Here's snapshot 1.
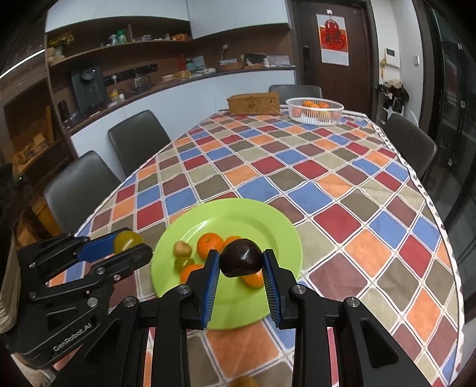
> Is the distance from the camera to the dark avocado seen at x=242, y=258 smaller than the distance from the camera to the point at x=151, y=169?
Yes.
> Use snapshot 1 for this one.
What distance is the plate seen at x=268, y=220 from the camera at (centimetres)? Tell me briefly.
Looks like 28.4 centimetres.
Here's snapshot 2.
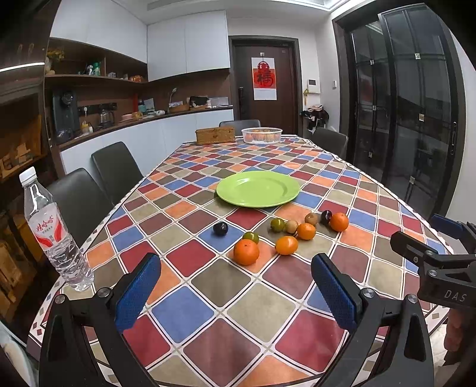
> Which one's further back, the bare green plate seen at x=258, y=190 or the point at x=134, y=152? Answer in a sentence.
It would be the point at x=134, y=152.
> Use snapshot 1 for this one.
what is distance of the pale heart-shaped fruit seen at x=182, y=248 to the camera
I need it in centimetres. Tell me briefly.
24.8 centimetres from the camera.
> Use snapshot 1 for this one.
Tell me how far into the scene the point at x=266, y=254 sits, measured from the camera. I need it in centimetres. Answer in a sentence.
It's roughly 11.4 centimetres from the lens.
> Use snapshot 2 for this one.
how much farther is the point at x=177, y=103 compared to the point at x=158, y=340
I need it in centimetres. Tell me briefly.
188.2 centimetres, approximately.
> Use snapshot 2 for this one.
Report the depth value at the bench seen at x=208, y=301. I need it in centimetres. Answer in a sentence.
I'd say 21.9 centimetres.
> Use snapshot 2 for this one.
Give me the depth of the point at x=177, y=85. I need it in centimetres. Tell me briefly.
Maybe 196.5 centimetres.
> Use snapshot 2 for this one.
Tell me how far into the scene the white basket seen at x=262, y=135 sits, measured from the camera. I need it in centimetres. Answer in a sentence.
The white basket seen at x=262, y=135 sits about 100.3 centimetres away.
